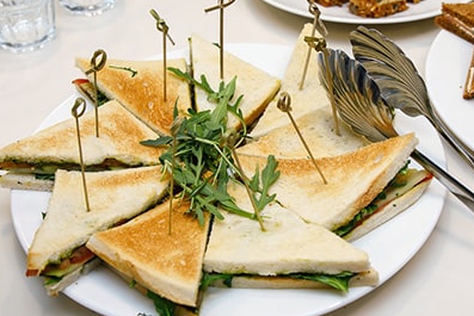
- What distance separates the silver serving tongs at (380, 128) from the camera?
- ~78.1cm.
- Compute the depth of the white ceramic plate at (251, 302) in camera coordinates.
- ~67.8cm.
